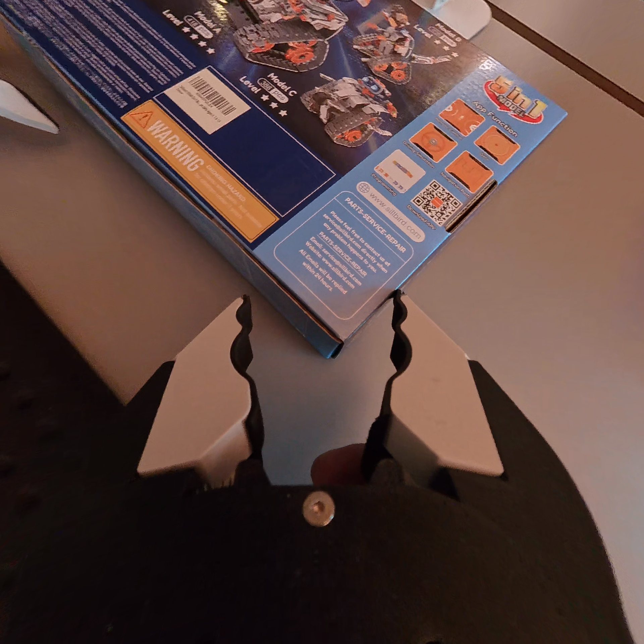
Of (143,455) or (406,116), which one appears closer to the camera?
(143,455)

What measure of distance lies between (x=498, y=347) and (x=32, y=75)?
433 mm

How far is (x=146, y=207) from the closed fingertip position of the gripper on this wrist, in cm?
15.8

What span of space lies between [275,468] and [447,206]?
182 mm

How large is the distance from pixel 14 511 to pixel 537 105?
14.80 inches

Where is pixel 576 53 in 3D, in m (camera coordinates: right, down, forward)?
(0.268, -0.283, 0.284)

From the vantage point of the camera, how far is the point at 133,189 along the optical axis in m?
0.21

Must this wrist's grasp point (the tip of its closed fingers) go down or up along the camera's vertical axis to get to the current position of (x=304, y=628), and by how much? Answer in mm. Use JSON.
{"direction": "down", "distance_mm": 57}

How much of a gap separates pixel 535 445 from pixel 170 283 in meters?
0.21

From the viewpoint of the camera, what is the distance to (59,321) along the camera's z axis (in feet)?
0.58

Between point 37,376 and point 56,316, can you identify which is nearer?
point 37,376

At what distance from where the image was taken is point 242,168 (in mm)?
146

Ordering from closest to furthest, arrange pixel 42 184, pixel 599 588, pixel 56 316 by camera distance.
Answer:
pixel 599 588, pixel 56 316, pixel 42 184

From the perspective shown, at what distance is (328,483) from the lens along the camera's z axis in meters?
0.16

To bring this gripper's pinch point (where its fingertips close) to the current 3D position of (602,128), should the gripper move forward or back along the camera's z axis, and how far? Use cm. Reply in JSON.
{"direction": "forward", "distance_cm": 10.5}

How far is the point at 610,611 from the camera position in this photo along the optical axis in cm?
4.2

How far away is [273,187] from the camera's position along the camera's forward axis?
0.475 ft

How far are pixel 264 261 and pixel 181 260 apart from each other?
0.10 m

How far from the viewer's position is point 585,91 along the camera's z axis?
270 mm

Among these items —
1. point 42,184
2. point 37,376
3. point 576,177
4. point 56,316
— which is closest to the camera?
point 37,376

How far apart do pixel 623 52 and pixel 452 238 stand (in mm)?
323

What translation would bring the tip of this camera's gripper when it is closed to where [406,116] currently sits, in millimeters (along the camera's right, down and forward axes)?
(52, -112, 14)

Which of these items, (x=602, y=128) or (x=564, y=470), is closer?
(x=564, y=470)

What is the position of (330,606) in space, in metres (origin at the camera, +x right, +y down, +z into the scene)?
(0.001, 0.041, 0.039)

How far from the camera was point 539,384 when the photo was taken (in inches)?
7.35

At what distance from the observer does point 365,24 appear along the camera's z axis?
18.5 cm

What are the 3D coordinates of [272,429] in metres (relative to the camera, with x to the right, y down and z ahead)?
(-0.031, 0.067, 0.168)
